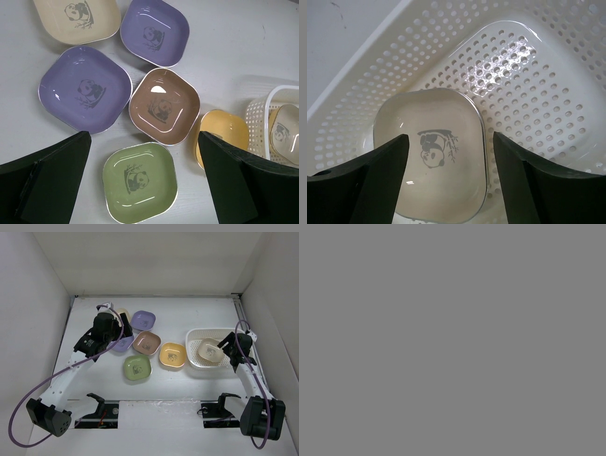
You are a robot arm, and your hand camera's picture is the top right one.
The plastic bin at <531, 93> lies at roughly 20.1 cm from the camera.
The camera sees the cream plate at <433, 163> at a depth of 23.5 cm.
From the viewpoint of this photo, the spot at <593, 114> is 18.1 cm away.
